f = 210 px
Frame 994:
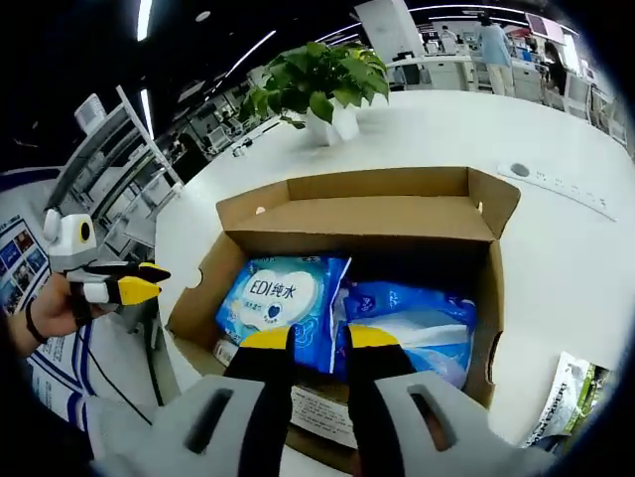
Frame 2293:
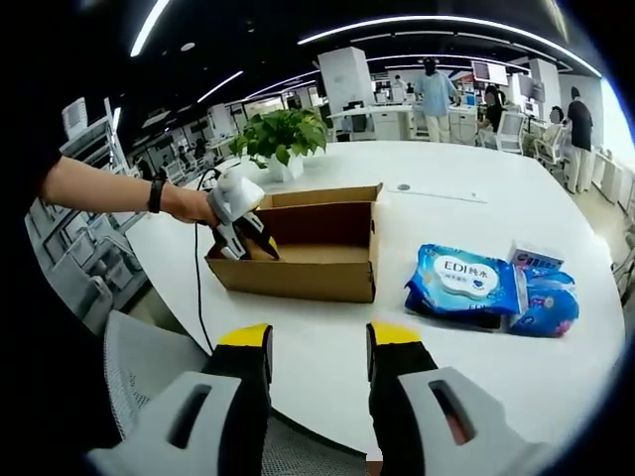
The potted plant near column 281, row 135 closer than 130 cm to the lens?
yes

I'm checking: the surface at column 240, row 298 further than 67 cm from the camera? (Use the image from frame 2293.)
no

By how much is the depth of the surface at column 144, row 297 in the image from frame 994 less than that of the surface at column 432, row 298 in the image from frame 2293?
8.2 cm

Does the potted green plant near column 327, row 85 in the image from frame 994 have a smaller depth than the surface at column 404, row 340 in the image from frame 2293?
no

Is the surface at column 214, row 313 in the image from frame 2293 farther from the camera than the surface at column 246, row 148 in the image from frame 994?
no

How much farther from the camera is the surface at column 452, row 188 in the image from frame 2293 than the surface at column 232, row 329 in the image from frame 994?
28.8 cm

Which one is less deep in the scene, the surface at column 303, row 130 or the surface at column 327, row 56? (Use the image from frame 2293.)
the surface at column 303, row 130

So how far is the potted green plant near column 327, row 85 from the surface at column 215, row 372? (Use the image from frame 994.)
52.8 cm

